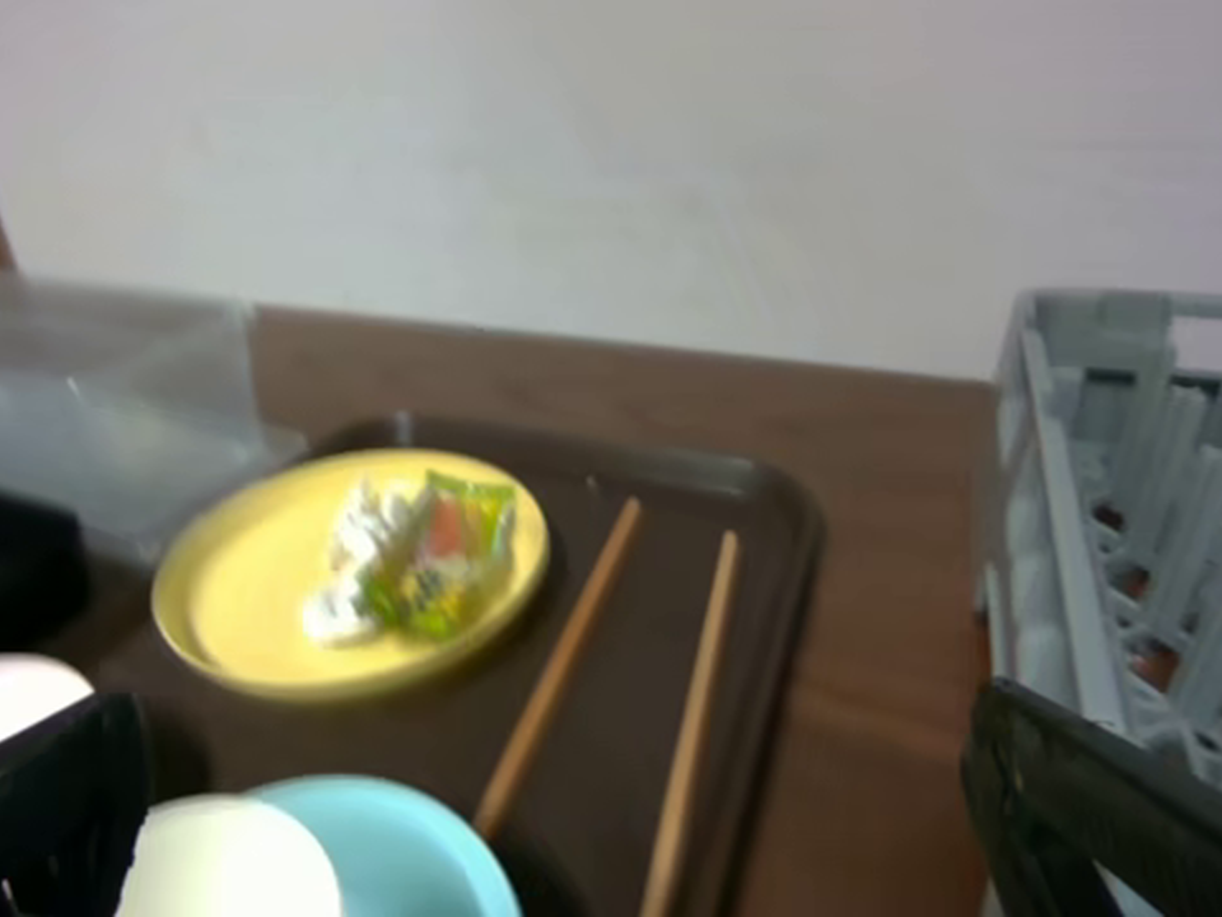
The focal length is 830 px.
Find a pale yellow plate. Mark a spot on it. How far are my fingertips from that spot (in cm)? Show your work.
Where the fingertips would meet: at (537, 758), depth: about 9.5 cm
Pale yellow plate: at (245, 564), depth: about 42.2 cm
Ahead = object depth - fingertip depth = 42.2 - 9.5 = 32.7 cm
Right of the fingertips: about -15.0 cm
Down from the fingertips: about 2.1 cm
Distance = sqrt(ahead^2 + right^2 + down^2) = sqrt(32.7^2 + (-15.0)^2 + 2.1^2) = 36.0 cm
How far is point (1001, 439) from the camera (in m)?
0.375
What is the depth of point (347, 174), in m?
0.706
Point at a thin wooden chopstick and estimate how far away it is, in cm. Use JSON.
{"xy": [566, 650], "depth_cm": 35.1}
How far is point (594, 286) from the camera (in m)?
0.653
